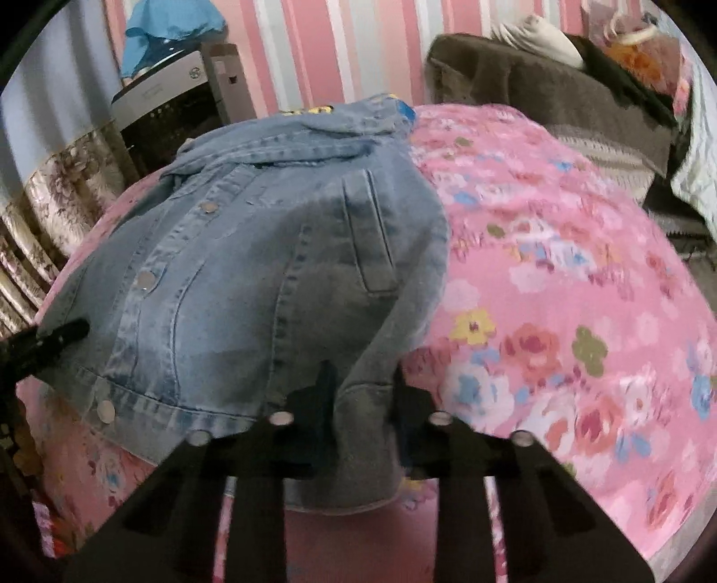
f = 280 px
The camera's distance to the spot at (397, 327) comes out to 12 centimetres.
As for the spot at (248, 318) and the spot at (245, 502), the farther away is the spot at (248, 318).
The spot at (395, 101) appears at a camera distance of 31 centimetres.
